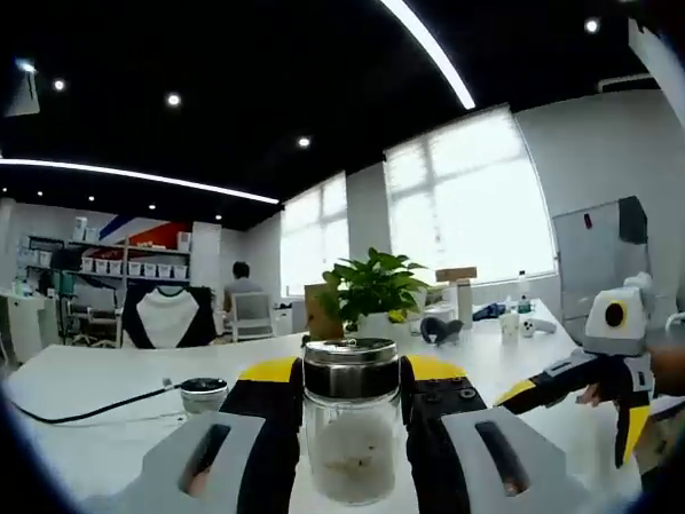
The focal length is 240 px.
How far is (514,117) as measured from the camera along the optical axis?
1.66 meters

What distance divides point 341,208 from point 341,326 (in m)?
2.57

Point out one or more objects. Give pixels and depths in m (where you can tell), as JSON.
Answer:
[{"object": "white bench", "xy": [93, 380]}, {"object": "seasoning bottle", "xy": [351, 419], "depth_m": 0.083}, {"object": "metal cap", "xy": [349, 353], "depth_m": 0.093}]

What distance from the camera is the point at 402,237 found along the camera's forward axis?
2.64 meters

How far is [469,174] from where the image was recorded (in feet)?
6.89

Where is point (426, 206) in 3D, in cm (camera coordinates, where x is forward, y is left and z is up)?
(244.4, -90.3, 54.2)

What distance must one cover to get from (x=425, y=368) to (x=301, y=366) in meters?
0.06

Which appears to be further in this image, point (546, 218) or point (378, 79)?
point (378, 79)

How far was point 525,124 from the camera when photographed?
1580mm

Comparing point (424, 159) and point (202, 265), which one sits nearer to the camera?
point (424, 159)

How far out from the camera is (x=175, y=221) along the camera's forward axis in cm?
421.5

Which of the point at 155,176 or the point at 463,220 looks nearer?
the point at 463,220

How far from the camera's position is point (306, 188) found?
392.5cm

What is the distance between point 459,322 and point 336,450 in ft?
2.40

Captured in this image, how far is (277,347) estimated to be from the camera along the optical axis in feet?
2.93

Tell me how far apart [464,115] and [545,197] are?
1304mm

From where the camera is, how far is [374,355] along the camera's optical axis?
9.3cm

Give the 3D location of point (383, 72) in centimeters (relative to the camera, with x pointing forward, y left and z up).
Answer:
(182.2, -37.4, 179.6)
